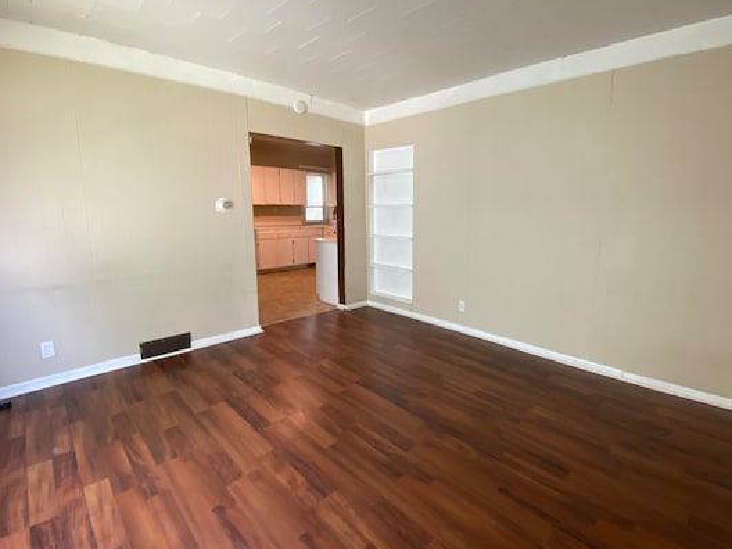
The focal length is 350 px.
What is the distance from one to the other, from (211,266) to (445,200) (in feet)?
8.55

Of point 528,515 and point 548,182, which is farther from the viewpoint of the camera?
point 548,182

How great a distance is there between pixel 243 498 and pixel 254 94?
11.6ft

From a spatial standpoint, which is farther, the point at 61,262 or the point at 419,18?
the point at 61,262

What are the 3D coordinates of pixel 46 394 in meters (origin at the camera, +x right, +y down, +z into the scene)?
(-2.39, 0.89, 2.88)

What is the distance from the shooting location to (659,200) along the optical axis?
247 cm

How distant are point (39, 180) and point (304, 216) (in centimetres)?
563

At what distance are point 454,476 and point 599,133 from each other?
276 centimetres

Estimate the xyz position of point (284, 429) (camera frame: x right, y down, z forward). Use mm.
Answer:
(-500, 966, 2334)

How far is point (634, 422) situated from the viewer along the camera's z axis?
7.46ft

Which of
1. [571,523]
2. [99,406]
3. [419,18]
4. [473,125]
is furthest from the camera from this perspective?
[473,125]

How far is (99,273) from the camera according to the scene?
10.1 feet

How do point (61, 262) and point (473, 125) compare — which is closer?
point (61, 262)

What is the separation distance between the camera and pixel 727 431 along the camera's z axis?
2139mm

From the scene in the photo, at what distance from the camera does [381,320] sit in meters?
4.44

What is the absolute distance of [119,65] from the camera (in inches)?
115

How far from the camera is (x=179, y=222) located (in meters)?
3.41

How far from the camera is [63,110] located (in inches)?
109

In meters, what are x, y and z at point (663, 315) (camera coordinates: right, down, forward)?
(2.26, 0.30, 2.55)

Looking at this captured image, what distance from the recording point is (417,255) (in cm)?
435

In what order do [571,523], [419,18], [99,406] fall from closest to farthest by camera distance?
[571,523], [419,18], [99,406]

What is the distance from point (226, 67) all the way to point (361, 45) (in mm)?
1432

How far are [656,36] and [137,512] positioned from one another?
4.27 meters
